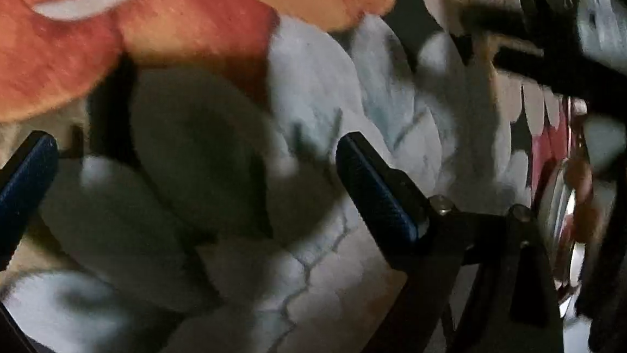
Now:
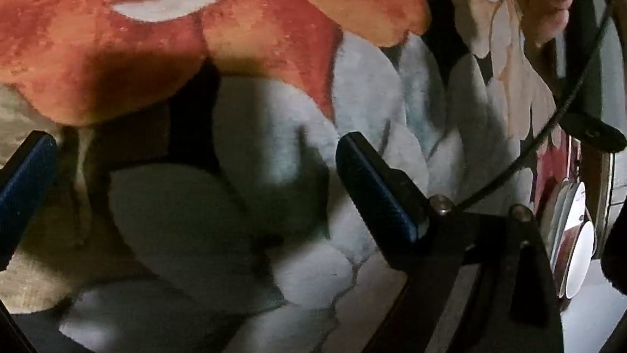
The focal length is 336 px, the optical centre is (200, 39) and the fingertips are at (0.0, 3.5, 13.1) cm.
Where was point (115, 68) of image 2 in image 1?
[35, 66]
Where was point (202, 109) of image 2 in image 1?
[120, 102]
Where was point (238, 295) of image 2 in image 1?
[173, 291]
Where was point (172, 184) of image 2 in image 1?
[94, 178]
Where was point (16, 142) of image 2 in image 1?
out of view
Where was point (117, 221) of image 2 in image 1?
[43, 213]
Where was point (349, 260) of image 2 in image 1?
[298, 260]
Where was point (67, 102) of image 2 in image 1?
out of view
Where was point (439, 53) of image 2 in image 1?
[403, 34]
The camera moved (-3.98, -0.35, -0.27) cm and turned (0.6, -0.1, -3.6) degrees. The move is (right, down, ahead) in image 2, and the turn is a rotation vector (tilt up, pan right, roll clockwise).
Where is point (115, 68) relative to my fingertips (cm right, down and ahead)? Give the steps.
In image 1: (35, 66)
Lens distortion: too large to triangulate
Depth by eye ≈ 14.7 cm
Right of the camera = (x - centre x) × depth / focal length = (115 - 200) × 14.7 / 336 = -3.7 cm
Down from the camera = (y - centre y) × depth / focal length = (68 - 39) × 14.7 / 336 = 1.3 cm
From the fingertips = (right, down, depth) - fingertips = (-3.7, 1.3, 14.7) - (0.0, 3.5, 13.1) = (-3.7, -2.2, 1.6) cm
If I closed now, would that point be between the fingertips? no
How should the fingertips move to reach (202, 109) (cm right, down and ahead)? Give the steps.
In image 1: (120, 102)
Lens distortion: small
Without the rotation = (120, 102) rotated by (-0.6, 0.1, 3.6) degrees = (117, 100)
Parallax in x = 117 - 202 = -85 px
Pixels from centre = 117 - 200 = -83 px
Depth = (focal length × move right - pixels from centre × move ahead) / parallax = (336 × (-3.98) - (-83) × (-0.27)) / (-85) = (-1337.28 - 22.41) / (-85) = -1359.69 / (-85) = 16.0 cm
Right of the camera = (x - centre x) × depth / focal length = (202 - 200) × 16.0 / 336 = 0.1 cm
Down from the camera = (y - centre y) × depth / focal length = (109 - 39) × 16.0 / 336 = 3.3 cm
From the fingertips = (right, down, depth) - fingertips = (0.1, 3.3, 16.0) - (0.0, 3.5, 13.1) = (0.1, -0.2, 2.9) cm
If I closed now, would that point be between the fingertips? no
